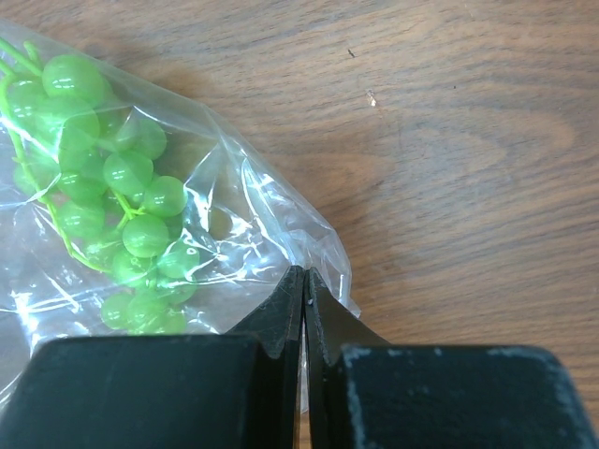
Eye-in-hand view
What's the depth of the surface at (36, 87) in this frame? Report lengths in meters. Roughly 0.138 meters.
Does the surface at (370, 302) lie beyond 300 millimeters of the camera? No.
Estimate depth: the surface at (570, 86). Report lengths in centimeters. Roughly 15.4 centimeters.
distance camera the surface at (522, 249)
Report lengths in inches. Roughly 7.0 inches.
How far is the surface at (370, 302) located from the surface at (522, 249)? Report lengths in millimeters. Roughly 79 millimeters.
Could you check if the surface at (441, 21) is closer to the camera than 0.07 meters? No.
